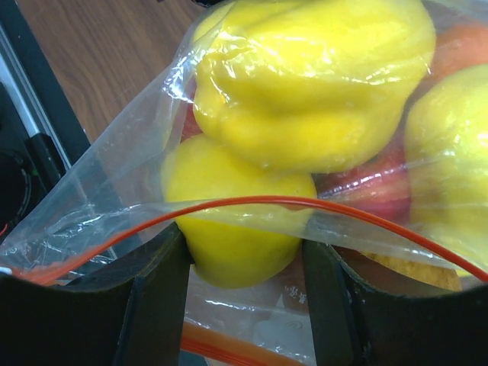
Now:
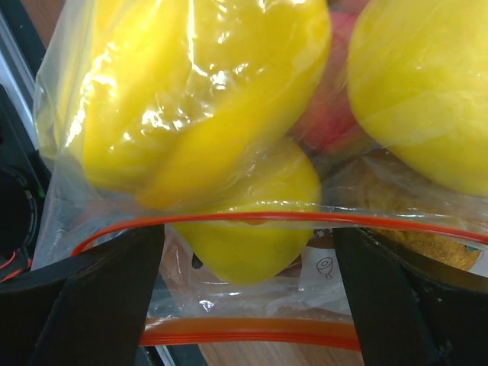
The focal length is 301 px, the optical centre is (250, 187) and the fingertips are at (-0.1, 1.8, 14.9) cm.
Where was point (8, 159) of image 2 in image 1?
[5, 145]
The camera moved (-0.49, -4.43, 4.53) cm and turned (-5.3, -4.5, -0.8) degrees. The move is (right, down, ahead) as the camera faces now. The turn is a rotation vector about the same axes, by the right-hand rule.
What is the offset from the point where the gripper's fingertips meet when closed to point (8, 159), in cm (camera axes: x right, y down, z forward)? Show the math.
Match in image 1: (5, 145)
Lens distortion: small
With the camera's turn undone = (5, 145) rotated by (5.3, 4.5, 0.8) degrees = (39, 116)
Parallax in y = 116 - 159 = -43 px
Pixels from centre = 116 - 187 = -71 px
Depth = (focal length × move down - pixels from centre × move ahead) / parallax = (301 × (-4.43) - (-71) × 4.53) / (-43) = (-1333.43 - (-321.63)) / (-43) = -1011.8 / (-43) = 23.5 cm
Right of the camera ≈ -19.2 cm
Down from the camera ≈ -2.2 cm
Offset = (right, down, depth) - fingertips = (-19.2, -2.2, 23.5) - (-0.1, 1.8, 14.9) = (-19.1, -4.0, 8.6) cm
Between the fingers? no
